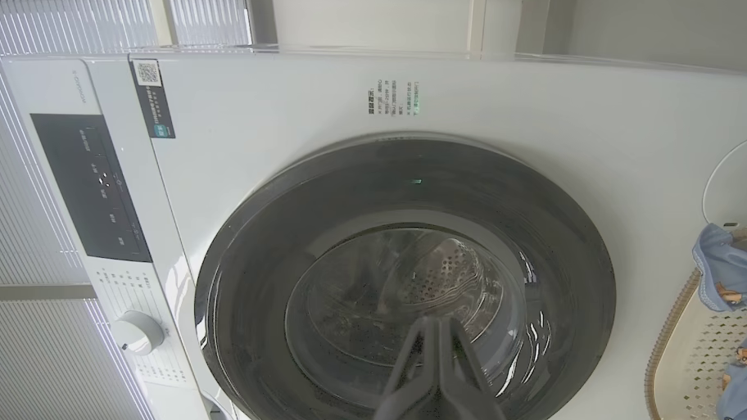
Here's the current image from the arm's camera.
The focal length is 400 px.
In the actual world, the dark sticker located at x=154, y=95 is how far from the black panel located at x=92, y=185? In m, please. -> 0.118m
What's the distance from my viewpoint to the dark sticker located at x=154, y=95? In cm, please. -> 33.9cm
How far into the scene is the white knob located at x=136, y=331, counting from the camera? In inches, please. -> 18.0in
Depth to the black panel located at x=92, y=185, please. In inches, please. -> 14.9in
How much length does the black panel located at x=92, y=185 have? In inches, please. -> 5.9in
